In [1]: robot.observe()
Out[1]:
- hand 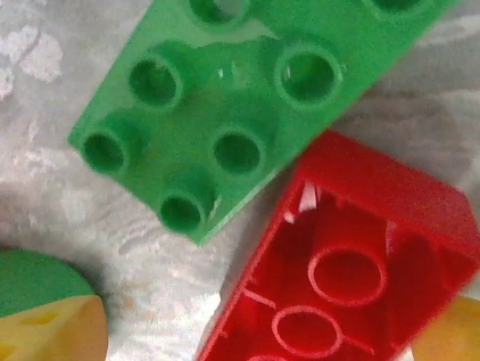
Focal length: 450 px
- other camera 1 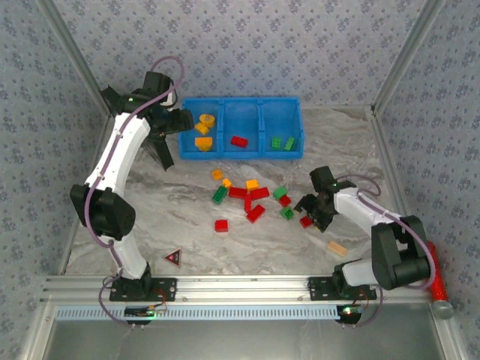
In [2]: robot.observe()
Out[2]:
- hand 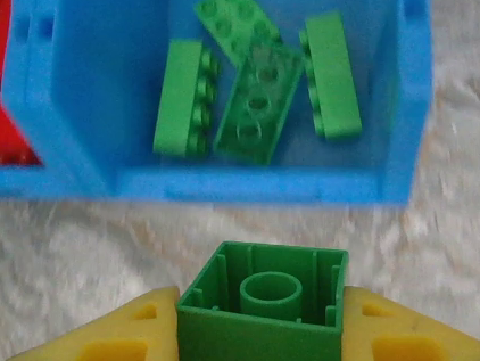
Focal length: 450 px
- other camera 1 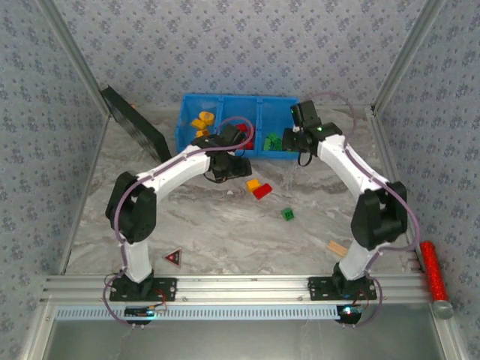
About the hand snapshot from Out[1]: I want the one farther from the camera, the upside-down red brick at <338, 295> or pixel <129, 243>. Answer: I think pixel <129, 243>.
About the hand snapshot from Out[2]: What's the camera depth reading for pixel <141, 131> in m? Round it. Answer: Pixel <141, 131> sits about 0.24 metres away.
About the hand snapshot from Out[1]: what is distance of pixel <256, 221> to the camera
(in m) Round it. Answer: Somewhere near 0.10 metres.
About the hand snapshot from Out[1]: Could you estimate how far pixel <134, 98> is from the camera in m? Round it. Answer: That's 0.07 metres.
